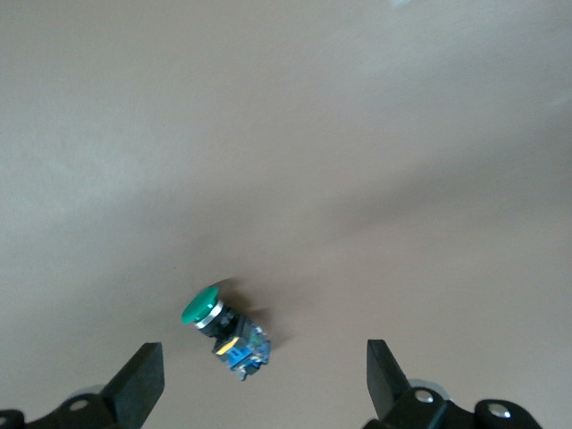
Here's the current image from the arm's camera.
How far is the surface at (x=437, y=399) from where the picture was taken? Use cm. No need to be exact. about 10 cm
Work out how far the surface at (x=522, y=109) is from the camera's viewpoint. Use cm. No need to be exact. about 26 cm
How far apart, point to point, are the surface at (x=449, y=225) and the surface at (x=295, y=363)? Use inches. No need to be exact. about 7 in
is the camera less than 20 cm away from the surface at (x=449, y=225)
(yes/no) no
